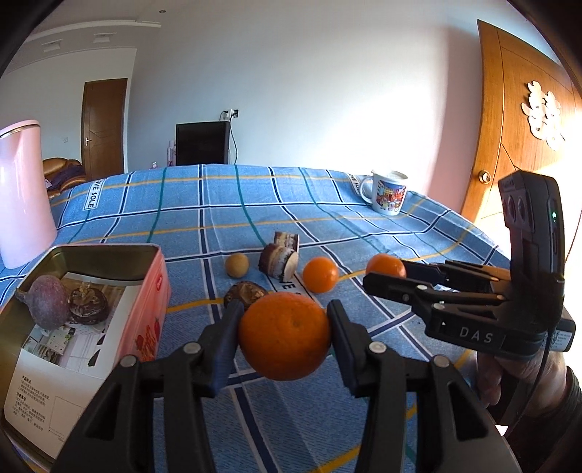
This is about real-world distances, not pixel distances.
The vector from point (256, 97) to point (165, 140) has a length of 153.9cm.
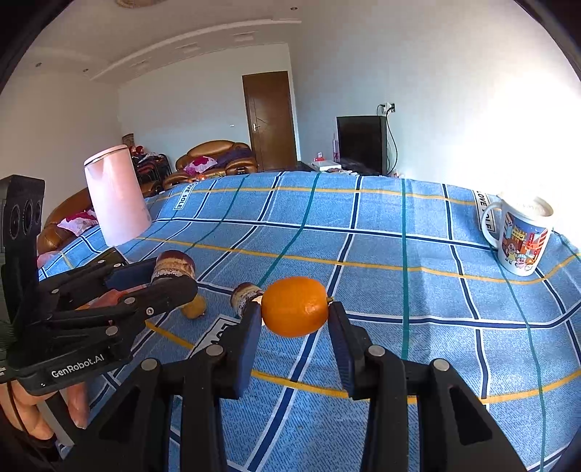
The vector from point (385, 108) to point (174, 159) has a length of 381.9cm.
